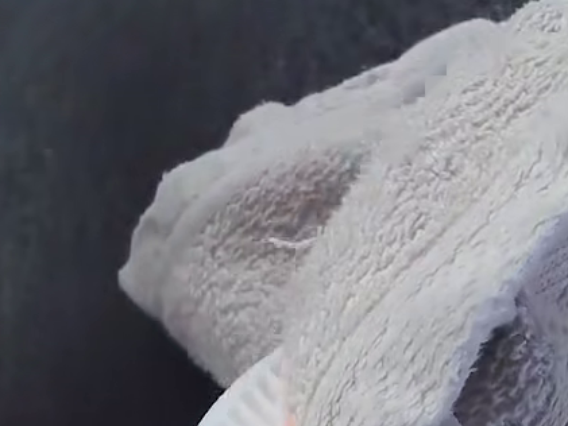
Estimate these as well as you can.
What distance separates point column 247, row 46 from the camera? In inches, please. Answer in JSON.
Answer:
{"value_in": 9.5}
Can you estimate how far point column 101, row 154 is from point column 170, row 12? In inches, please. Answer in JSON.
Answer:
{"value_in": 2.3}
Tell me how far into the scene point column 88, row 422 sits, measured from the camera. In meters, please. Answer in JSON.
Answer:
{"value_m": 0.207}
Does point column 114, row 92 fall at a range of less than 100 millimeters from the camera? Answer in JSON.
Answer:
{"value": false}
